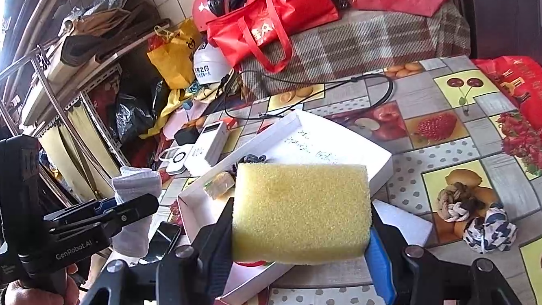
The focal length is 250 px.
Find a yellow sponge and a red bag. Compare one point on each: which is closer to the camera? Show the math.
Yellow sponge: at (301, 214), depth ≈ 9.4 cm
Red bag: at (287, 1), depth ≈ 61.5 cm
Depths: 9.4 < 61.5
Closer to the camera: yellow sponge
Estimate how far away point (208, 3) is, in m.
0.742
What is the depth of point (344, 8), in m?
0.749
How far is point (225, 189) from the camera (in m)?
0.395
